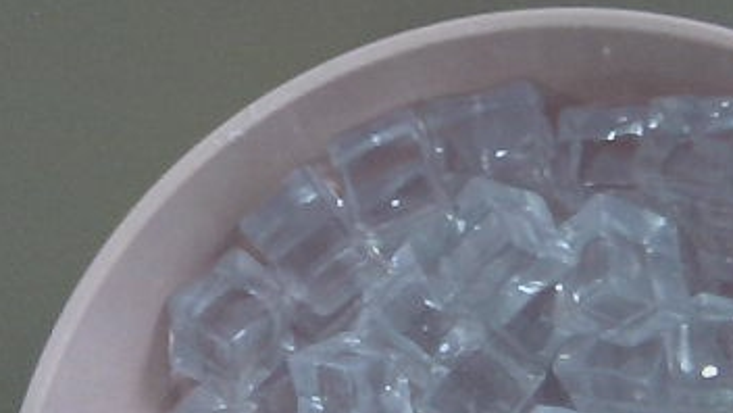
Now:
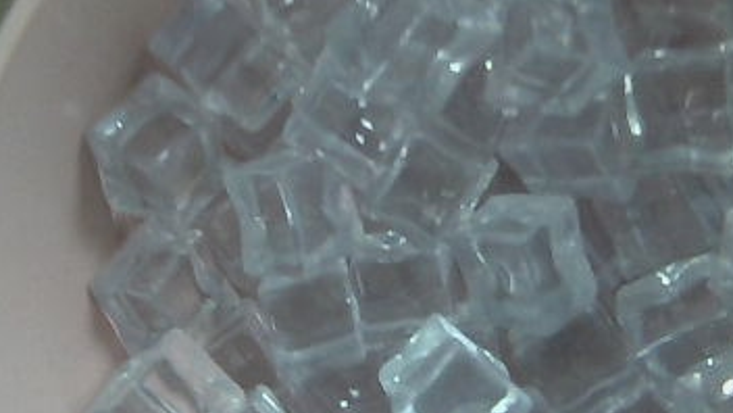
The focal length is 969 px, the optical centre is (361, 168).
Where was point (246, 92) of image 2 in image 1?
[326, 283]
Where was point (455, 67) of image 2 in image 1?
[525, 289]
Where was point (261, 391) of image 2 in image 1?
out of view
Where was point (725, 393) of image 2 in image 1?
out of view
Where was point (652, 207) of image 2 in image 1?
out of view
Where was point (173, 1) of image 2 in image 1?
[269, 186]
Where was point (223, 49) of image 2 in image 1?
[308, 236]
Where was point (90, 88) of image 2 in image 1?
[181, 260]
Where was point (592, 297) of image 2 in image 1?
out of view
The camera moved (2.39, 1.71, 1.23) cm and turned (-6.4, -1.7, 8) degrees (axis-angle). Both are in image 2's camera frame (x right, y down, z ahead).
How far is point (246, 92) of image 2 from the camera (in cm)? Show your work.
Match in image 1: (326, 283)
Lens distortion: small
With the camera's turn undone = (326, 283) rotated by (6.4, 1.7, -8) degrees = (364, 176)
Parallax in x = 364 - 246 = 118 px
Pixels from centre = 364 - 361 = 3 px
Depth = (focal length * move right - pixels from centre * move ahead) / parallax = (969 * 2.39 - 3 * 1.23) / 118 = (2315.91 - 3.69) / 118 = 2312.22 / 118 = 19.6 cm
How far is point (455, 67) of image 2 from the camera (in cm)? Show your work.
Match in image 1: (525, 289)
Lens distortion: small
With the camera's turn undone = (525, 289) rotated by (6.4, 1.7, -8) degrees = (561, 155)
Parallax in x = 561 - 455 = 106 px
Pixels from centre = 561 - 361 = 200 px
Depth = (focal length * move right - pixels from centre * move ahead) / parallax = (969 * 2.39 - 200 * 1.23) / 106 = (2315.91 - 246) / 106 = 2069.91 / 106 = 19.5 cm
